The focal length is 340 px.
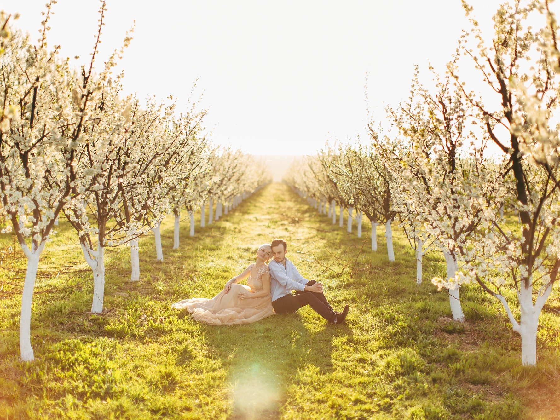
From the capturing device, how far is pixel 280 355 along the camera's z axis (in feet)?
18.7

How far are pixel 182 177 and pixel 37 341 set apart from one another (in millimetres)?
5728

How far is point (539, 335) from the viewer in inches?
228

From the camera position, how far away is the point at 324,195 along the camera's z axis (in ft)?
71.7

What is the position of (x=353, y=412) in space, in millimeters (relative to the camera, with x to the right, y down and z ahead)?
(921, 2550, 4284)

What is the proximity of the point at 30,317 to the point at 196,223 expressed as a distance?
17000 mm

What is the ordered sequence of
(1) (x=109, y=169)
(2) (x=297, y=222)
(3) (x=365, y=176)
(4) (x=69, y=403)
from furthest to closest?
(2) (x=297, y=222), (3) (x=365, y=176), (1) (x=109, y=169), (4) (x=69, y=403)

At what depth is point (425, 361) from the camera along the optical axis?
5.31 m

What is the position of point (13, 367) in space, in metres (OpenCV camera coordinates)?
(-3.70, 2.18, 4.65)

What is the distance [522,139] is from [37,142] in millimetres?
6247

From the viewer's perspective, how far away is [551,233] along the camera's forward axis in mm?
4541

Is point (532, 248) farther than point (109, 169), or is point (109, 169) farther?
point (109, 169)

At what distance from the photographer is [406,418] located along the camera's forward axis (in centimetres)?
412

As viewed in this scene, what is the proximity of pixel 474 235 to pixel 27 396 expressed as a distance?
6.12 metres

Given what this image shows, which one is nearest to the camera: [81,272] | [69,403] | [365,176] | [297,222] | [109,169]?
[69,403]

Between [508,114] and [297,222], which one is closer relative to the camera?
[508,114]

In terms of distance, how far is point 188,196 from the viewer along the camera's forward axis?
13072 mm

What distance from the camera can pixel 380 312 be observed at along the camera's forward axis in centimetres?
723

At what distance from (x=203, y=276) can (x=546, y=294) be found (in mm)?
8005

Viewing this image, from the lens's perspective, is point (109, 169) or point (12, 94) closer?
point (12, 94)

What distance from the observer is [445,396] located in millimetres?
4440

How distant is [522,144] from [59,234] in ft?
51.7

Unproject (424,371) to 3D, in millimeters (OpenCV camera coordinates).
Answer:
(2142, 2397, 5093)
